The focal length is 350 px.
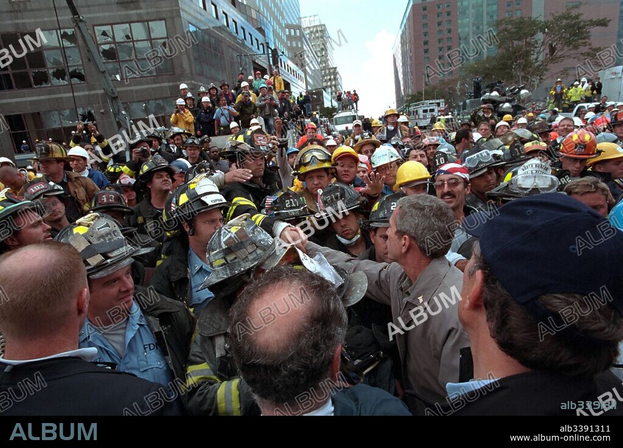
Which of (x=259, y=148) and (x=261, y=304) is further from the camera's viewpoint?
(x=259, y=148)

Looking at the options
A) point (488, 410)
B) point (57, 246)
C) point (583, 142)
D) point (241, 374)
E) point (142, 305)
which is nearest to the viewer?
point (488, 410)

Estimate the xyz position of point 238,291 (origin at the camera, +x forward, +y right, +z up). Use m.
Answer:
(2.05, -0.43, -0.40)

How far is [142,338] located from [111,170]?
689 centimetres

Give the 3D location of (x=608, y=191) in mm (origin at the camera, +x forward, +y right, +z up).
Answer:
(3119, 2659, 291)

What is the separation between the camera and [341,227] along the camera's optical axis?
3.29 m

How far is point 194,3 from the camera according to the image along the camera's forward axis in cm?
2325

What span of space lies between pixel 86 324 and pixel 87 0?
2563cm

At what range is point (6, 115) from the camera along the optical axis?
2138 cm

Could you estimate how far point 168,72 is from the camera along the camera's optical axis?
2186cm

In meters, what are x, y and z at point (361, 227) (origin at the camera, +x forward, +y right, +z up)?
(3.35, 0.48, -0.04)

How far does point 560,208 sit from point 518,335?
388mm

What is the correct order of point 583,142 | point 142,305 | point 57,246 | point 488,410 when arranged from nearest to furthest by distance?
point 488,410
point 57,246
point 142,305
point 583,142

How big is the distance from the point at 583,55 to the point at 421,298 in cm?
4675

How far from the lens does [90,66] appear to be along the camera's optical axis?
2111 cm

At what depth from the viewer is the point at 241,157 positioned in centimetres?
469

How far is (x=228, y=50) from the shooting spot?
28.6 m

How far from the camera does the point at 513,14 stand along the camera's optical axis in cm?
7244

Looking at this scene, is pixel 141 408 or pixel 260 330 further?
pixel 141 408

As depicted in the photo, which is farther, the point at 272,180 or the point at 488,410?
the point at 272,180

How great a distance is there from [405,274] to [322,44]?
83.0 meters

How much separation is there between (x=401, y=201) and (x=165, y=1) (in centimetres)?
2484

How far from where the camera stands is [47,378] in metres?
1.37
